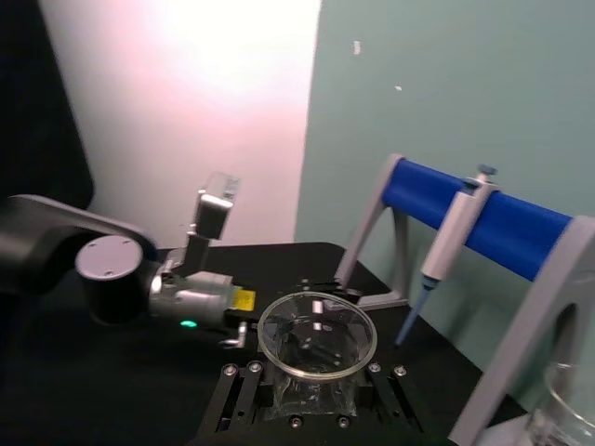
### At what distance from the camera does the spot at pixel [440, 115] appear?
Approx. 23.2 in.

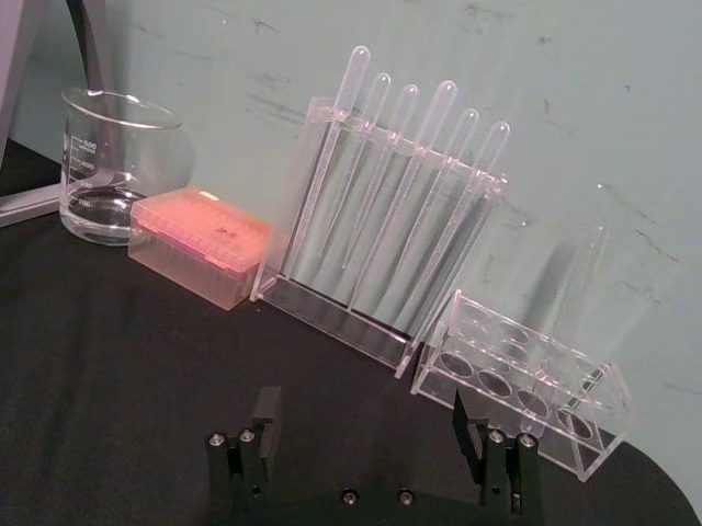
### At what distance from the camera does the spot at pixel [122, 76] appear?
Approx. 17.1 in.

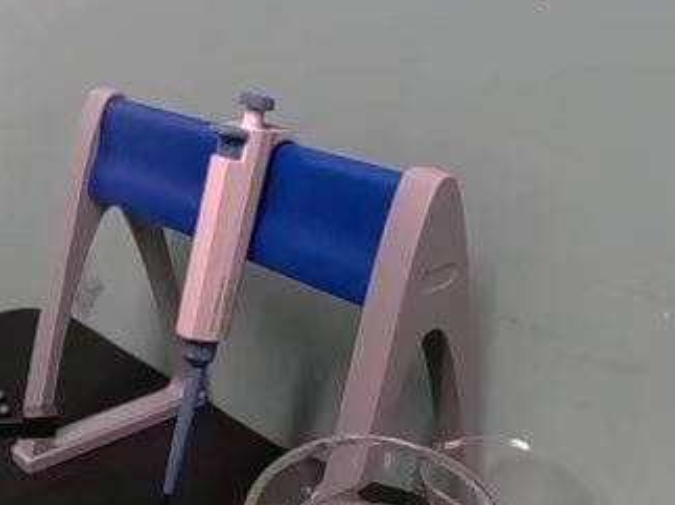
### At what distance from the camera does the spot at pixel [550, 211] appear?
Approx. 17.5 in.

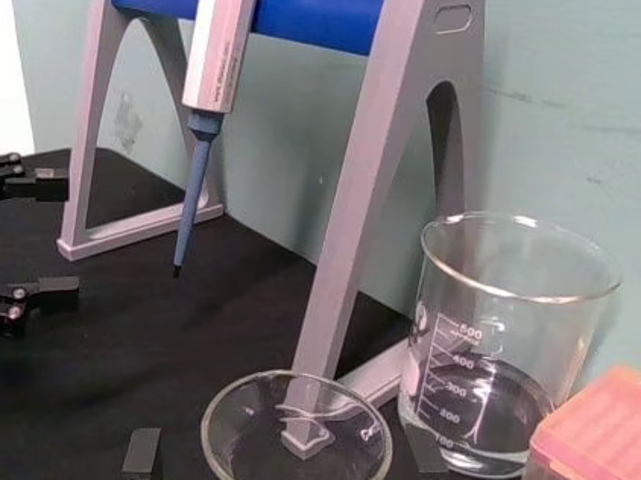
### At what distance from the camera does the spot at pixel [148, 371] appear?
Approx. 14.7 in.

